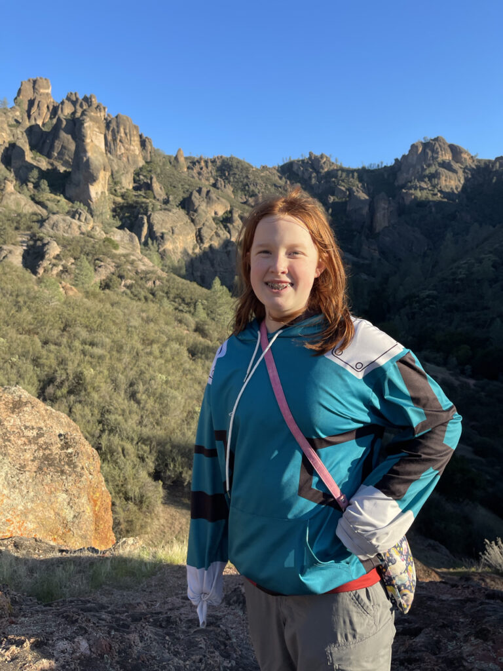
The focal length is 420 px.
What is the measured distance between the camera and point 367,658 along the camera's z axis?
1122 millimetres

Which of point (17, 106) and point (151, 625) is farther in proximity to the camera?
point (17, 106)

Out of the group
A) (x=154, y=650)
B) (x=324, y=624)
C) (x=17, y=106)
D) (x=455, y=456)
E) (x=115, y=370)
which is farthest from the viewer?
(x=17, y=106)

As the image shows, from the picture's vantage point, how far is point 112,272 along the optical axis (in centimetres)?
2052

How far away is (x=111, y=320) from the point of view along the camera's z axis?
13.7 m

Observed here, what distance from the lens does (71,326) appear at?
1213 cm

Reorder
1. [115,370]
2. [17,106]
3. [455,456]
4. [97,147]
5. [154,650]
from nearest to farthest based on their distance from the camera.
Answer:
[154,650], [115,370], [455,456], [97,147], [17,106]

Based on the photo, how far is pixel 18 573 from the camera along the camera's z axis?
2.80 metres

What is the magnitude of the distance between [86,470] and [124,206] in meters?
44.5

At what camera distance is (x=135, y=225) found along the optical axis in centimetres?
4138

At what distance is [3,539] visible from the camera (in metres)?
3.46

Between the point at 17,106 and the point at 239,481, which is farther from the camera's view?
the point at 17,106

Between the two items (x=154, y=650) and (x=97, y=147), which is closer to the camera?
(x=154, y=650)

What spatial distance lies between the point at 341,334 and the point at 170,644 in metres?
1.97

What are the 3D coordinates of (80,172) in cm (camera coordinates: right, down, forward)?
(-1687, -1610, 4150)

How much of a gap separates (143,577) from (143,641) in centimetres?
138

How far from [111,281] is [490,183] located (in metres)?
73.2

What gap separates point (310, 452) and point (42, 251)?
69.2 feet

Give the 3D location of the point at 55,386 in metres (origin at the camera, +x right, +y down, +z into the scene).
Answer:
(-3.98, 1.03, 8.54)

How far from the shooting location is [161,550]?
405 centimetres

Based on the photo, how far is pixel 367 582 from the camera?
45.6 inches

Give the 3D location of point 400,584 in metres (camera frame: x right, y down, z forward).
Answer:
(0.41, 0.69, 1.17)

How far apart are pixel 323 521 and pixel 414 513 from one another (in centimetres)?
25
